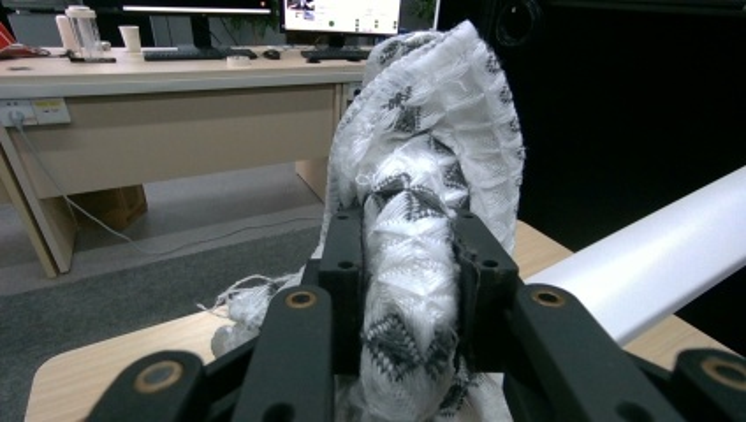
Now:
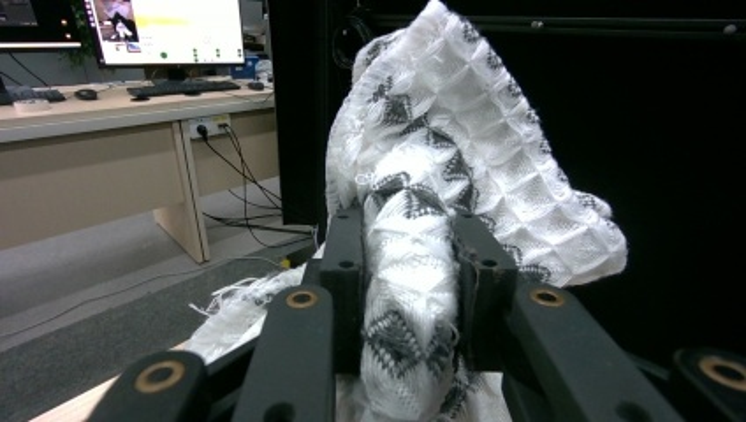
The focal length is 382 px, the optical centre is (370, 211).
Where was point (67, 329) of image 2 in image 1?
[235, 247]
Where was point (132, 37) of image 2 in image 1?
[310, 6]
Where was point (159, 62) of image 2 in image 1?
[327, 29]
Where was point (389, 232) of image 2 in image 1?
moved
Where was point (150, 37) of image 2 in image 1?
[323, 7]
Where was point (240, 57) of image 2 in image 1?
[394, 28]
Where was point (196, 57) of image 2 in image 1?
[357, 26]
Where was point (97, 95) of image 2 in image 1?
[279, 56]
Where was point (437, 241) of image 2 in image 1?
moved
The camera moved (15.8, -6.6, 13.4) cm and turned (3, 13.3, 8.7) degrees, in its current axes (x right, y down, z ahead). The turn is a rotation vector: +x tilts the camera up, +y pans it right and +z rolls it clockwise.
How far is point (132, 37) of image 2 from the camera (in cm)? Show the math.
In image 1: (310, 6)
Lens distortion: small
With the camera's turn undone = (310, 6) rotated by (-3, -13.3, -8.7) degrees = (186, 36)
Disparity in x = 186 - 132 = 54 px
Pixels from centre = 186 - 370 = -184 px
Depth = (focal length · move right - pixels from centre · move ahead) / disparity = (382 · 15.8 - (-184) · 13.4) / 54 = (6035.6 - (-2465.6)) / 54 = 8501.2 / 54 = 157.4 cm
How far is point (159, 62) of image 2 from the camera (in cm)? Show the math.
In image 1: (327, 29)
Lens distortion: small
With the camera's turn undone = (327, 29) rotated by (-3, -13.3, -8.7) degrees = (208, 58)
Disparity in x = 208 - 159 = 49 px
Pixels from centre = 208 - 370 = -162 px
Depth = (focal length · move right - pixels from centre · move ahead) / disparity = (382 · 15.8 - (-162) · 13.4) / 49 = (6035.6 - (-2170.8)) / 49 = 8206.4 / 49 = 167.5 cm
